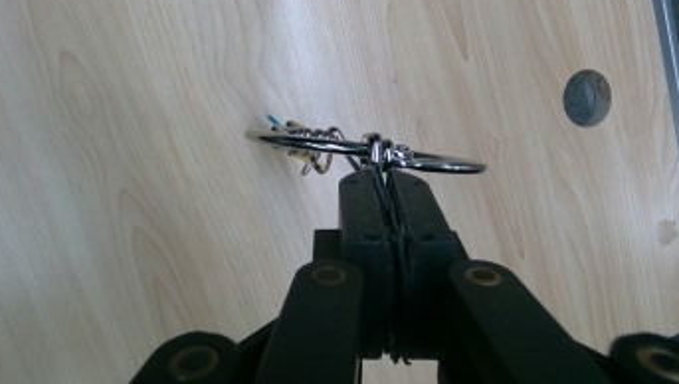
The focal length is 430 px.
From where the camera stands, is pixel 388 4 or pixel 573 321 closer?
pixel 388 4

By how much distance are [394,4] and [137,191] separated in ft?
0.76

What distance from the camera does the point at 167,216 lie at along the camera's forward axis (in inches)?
11.94

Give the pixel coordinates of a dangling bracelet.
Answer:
[369, 149]

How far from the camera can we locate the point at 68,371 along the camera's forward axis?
11.81 inches

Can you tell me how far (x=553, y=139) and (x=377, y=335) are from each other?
1.119 ft

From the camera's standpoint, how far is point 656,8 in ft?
3.42

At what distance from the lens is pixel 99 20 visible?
11.07 inches

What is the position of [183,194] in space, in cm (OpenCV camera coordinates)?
(-11.0, 0.2, 30.4)

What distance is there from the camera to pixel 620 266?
1.299 ft

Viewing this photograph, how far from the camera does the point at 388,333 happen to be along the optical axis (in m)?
0.08

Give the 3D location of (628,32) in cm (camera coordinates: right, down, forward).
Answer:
(25.4, -14.0, 36.9)

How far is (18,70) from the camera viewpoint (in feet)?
0.90

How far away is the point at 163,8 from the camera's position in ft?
0.95

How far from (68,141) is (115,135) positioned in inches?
1.17

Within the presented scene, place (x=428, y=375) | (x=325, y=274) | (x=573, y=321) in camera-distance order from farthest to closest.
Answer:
(x=573, y=321) → (x=428, y=375) → (x=325, y=274)

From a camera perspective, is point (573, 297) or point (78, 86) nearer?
point (78, 86)

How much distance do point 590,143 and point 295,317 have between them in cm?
39.0
